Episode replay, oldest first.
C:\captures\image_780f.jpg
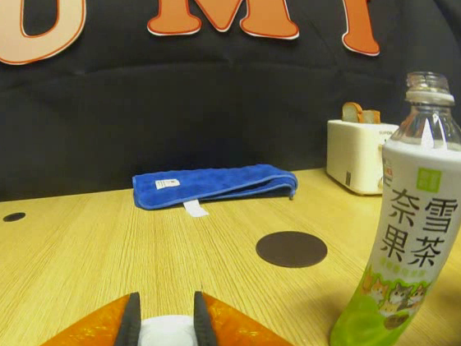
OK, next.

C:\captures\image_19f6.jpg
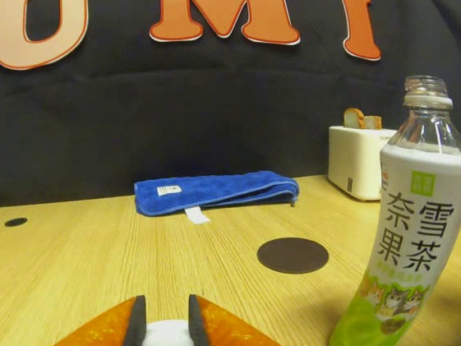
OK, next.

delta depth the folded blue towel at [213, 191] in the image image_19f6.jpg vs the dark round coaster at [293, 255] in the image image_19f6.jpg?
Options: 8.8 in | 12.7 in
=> 8.8 in
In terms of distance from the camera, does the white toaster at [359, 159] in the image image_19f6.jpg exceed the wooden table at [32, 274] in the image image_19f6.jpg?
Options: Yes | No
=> Yes
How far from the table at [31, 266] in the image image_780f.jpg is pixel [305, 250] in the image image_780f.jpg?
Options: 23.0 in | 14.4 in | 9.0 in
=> 14.4 in
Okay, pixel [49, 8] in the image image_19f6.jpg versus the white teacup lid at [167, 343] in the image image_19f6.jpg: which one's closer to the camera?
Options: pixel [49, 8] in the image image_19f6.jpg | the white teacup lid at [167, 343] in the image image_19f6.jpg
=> the white teacup lid at [167, 343] in the image image_19f6.jpg
